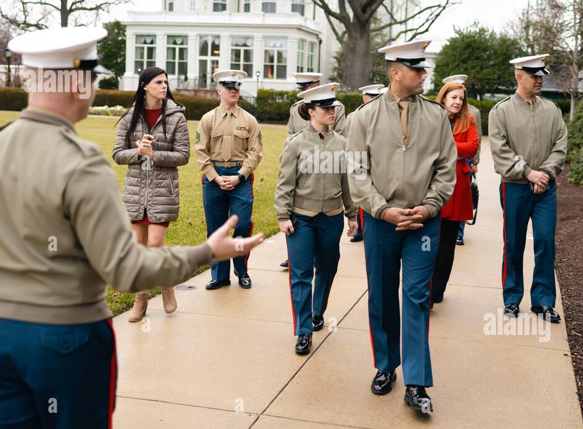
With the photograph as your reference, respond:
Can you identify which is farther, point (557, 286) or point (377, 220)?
point (557, 286)

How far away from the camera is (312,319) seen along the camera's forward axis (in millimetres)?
5636

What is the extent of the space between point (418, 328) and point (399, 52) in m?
1.73

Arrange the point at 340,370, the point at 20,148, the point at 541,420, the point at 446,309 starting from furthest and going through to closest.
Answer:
the point at 446,309
the point at 340,370
the point at 541,420
the point at 20,148

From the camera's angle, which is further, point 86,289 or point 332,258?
point 332,258

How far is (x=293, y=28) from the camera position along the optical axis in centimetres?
4880

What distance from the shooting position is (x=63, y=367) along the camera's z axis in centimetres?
235

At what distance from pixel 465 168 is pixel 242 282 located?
101 inches

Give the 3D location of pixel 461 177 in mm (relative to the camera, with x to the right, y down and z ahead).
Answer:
(1601, -344, 6343)

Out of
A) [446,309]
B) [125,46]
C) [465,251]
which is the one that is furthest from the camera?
[125,46]

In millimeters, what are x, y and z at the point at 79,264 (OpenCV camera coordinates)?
(-723, 171, 2398)

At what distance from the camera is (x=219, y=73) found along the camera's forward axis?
23.4 feet

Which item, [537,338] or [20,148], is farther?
[537,338]

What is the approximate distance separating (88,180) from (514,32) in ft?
139

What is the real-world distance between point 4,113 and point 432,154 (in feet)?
117

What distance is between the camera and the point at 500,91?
45101mm

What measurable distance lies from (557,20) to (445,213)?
19.2 metres

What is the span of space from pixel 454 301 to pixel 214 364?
2793 mm

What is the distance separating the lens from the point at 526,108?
6067 millimetres

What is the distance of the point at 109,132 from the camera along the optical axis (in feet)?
84.6

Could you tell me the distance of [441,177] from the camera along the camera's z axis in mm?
4319

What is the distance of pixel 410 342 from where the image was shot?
13.9 ft

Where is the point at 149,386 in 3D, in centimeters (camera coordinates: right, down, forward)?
(-93, 113, 462)
